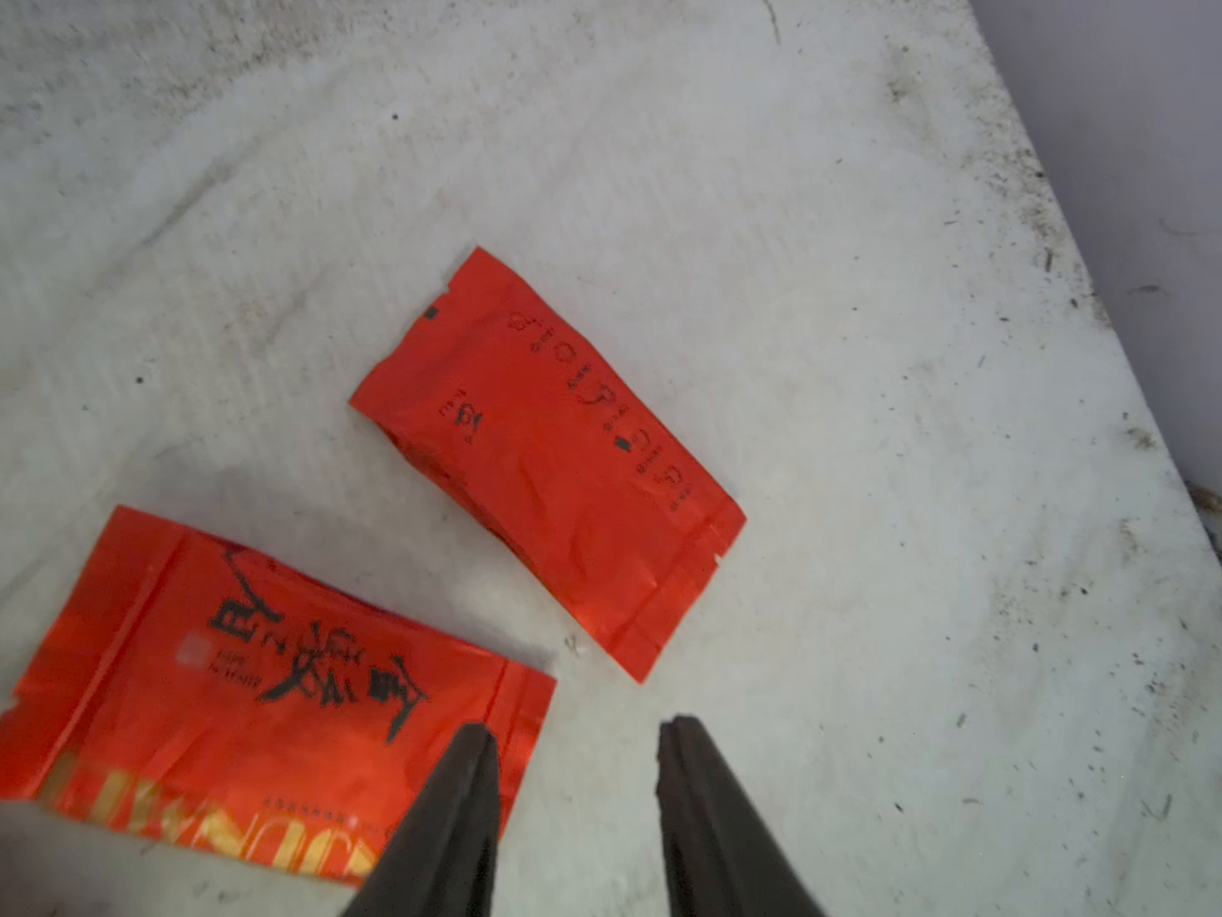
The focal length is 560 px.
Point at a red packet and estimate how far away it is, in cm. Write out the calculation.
Position in the image: (499, 403)
Edge pixels: (415, 321), (699, 594)
Apparent size = √((699 - 415)² + (594 - 321)²) = 394 px
Real size ≈ 10.4 cm
Depth = focal length · real size / apparent size = 560 · 10.4 / 394 = 14.8 cm
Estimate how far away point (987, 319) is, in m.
0.216
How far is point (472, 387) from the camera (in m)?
0.141
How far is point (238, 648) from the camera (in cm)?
11.9
